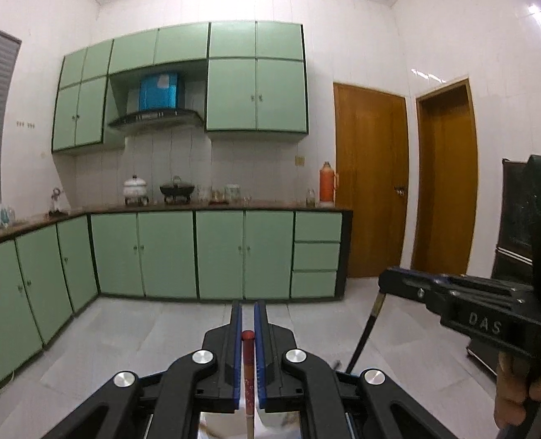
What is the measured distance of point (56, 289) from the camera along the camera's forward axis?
119.9 centimetres

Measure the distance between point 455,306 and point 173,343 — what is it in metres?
1.596

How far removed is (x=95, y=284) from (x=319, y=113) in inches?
101.75

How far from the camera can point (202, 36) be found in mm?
1665

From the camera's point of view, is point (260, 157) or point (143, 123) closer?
point (143, 123)

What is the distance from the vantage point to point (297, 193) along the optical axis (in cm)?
238.9

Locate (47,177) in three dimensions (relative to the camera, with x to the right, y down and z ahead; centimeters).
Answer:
(-202.0, -45.3, 164.7)

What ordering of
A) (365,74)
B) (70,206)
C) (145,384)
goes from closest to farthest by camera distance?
(145,384)
(70,206)
(365,74)

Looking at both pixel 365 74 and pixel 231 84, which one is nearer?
pixel 231 84

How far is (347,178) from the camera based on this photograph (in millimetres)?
2418

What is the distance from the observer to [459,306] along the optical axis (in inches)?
3.78

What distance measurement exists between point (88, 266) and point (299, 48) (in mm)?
2510

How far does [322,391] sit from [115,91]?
102.24 inches

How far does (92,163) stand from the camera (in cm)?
213.3

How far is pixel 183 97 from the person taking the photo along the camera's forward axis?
6.971 feet

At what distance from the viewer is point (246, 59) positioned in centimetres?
173.8

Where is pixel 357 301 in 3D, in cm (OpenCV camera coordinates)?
(76.5, 69.3, 202.5)

